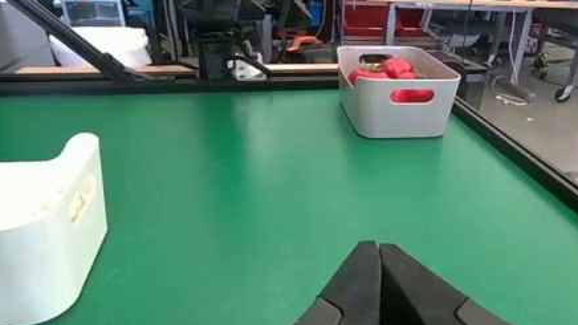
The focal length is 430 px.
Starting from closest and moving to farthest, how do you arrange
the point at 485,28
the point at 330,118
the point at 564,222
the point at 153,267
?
the point at 153,267 < the point at 564,222 < the point at 330,118 < the point at 485,28

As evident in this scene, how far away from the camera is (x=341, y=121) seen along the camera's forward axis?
0.626m

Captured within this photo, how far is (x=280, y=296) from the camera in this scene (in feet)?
1.010

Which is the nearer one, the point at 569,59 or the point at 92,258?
the point at 92,258

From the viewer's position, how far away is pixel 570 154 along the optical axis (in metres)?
2.421

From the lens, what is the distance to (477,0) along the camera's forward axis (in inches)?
128.25

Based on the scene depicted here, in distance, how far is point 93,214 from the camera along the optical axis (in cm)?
34.8

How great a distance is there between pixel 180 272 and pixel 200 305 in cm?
4.2

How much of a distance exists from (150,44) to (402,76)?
2381 mm

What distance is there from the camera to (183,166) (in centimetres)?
49.5

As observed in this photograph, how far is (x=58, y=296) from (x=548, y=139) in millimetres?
2977

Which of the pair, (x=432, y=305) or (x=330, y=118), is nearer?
(x=432, y=305)

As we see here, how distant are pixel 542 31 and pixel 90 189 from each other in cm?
417.2

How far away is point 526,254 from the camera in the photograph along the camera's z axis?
343 millimetres

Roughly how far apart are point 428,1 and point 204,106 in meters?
3.037

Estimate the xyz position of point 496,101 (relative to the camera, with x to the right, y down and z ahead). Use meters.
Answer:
(1.665, -0.492, 3.314)

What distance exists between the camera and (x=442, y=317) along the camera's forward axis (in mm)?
64

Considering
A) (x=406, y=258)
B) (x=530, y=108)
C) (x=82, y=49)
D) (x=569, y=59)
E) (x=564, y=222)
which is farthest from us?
(x=569, y=59)

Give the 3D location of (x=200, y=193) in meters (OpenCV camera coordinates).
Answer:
(-0.087, 0.031, 0.443)

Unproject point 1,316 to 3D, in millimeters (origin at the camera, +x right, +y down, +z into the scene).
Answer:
(-179, 97, 286)

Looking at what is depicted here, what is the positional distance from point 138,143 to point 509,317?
1.481 ft

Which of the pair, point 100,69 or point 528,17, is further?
point 528,17

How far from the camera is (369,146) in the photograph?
542 millimetres
